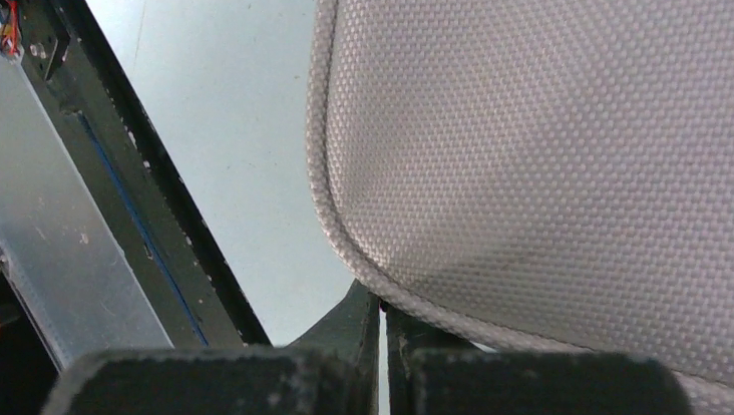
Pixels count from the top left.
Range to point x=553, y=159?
85 millimetres or so.
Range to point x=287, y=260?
313 millimetres or so.
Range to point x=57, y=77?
428 millimetres or so.
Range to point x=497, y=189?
87 millimetres or so.
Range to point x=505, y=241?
87 millimetres or so.
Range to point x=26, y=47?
443 millimetres or so.
